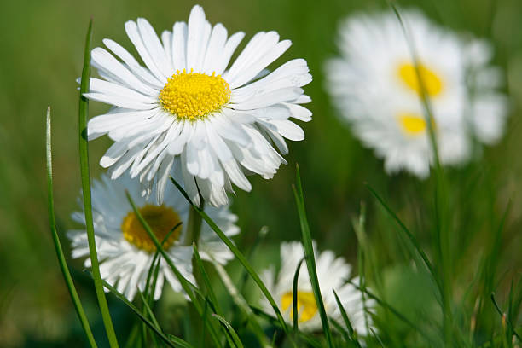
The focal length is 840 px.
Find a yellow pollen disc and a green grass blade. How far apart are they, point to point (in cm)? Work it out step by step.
Yellow pollen disc: pixel (194, 94), depth ≈ 9.6 cm
Green grass blade: pixel (237, 255), depth ≈ 9.1 cm
Difference in the image plane ≈ 1.9 cm
Depth difference = 9.6 − 9.1 = 0.5 cm
Total distance = √(difference in the image plane² + depth difference²) = √(1.9² + 0.5²) = 2.0 cm
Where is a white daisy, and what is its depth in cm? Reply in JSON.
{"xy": [198, 107], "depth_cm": 9.6}
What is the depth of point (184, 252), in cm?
10.2
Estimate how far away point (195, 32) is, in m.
0.102
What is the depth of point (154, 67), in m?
0.102
